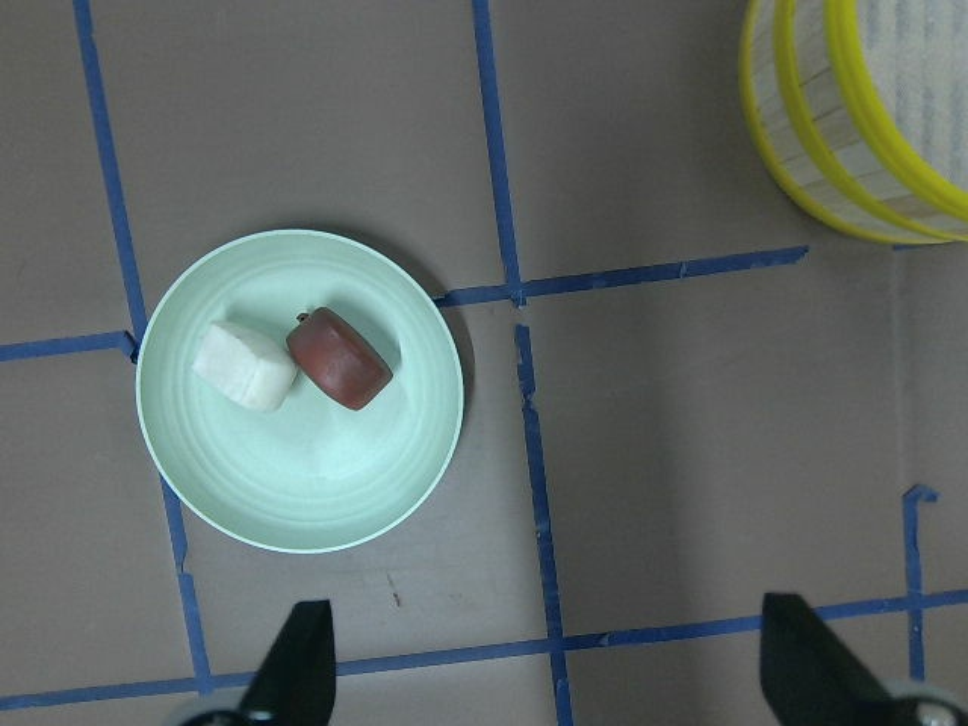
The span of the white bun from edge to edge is 62 millimetres.
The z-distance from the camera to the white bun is 405 millimetres.
